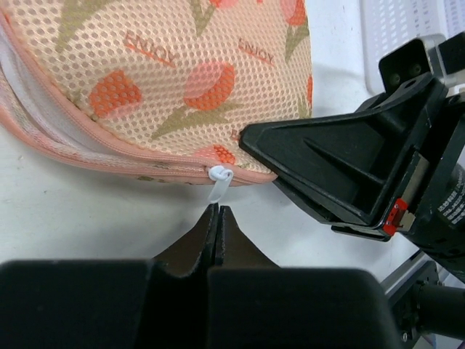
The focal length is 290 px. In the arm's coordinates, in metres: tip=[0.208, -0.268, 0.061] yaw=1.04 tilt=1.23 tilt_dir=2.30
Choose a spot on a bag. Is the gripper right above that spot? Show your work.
Bag: at (139, 89)
Going straight down, the gripper lands at: (171, 215)
Error right in the image ≈ -0.052 m
Error up in the image ≈ 0.047 m
Image right, in the arm's axes = (cos(yaw), sin(yaw)) = (cos(1.04), sin(1.04)) = (0.506, 0.862)
Image up, in the arm's axes = (-sin(yaw), cos(yaw)) = (-0.862, 0.506)
Move = error right * image right + error up * image up = -0.052 * (0.506, 0.862) + 0.047 * (-0.862, 0.506) = (-0.067, -0.021) m
Target = tip + move = (0.208, -0.268) + (-0.067, -0.021) = (0.141, -0.289) m
Length of the move = sqrt((-0.067)^2 + (-0.021)^2) = 0.070 m
Lined up (within 0.02 m)? 0.070 >= 0.02, so no
